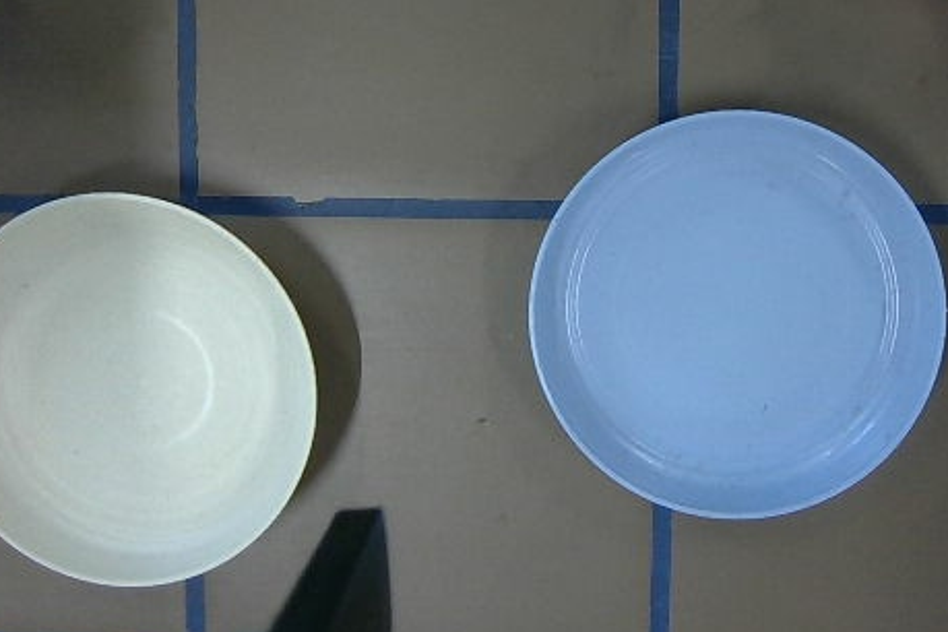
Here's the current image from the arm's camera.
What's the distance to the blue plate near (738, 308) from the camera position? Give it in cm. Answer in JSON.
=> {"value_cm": 49}
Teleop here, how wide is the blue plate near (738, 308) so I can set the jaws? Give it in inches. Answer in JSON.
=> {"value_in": 8}
